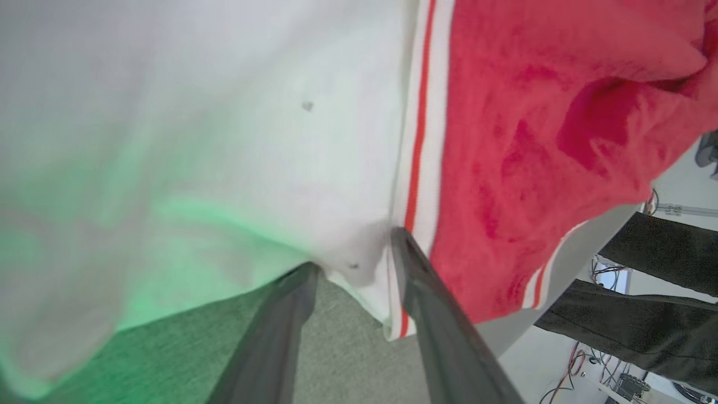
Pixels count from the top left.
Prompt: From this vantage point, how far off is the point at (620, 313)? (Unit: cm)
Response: 64.3 cm

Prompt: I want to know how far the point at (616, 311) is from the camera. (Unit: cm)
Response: 64.9 cm

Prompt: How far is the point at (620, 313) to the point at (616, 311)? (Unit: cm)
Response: 0.8 cm

